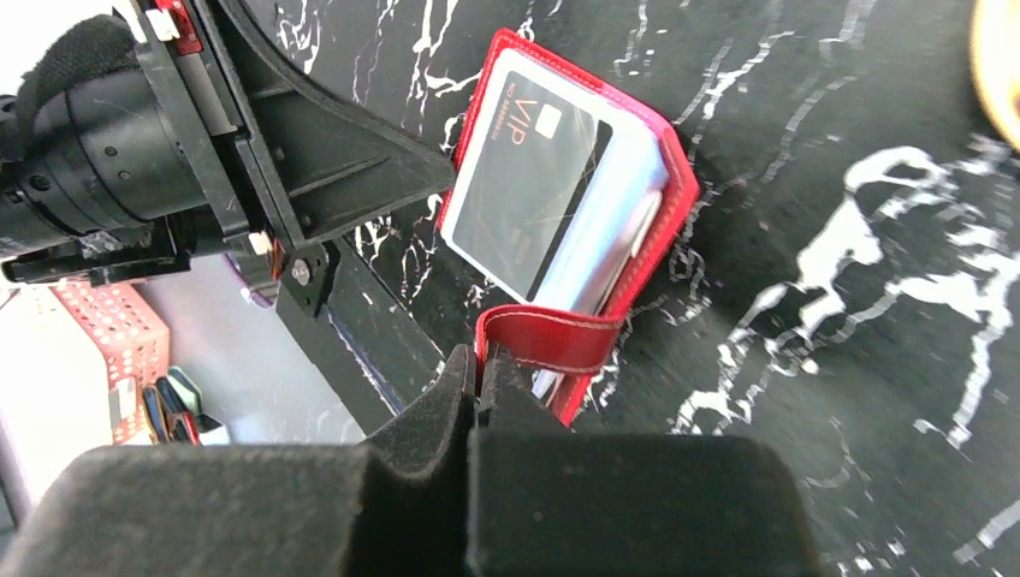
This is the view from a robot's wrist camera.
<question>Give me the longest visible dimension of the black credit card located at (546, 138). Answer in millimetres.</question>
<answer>about 83 mm</answer>
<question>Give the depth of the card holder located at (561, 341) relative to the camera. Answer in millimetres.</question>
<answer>about 161 mm</answer>
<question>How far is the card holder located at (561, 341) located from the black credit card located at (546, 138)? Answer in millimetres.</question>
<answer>about 90 mm</answer>
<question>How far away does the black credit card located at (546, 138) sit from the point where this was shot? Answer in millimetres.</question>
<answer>about 208 mm</answer>
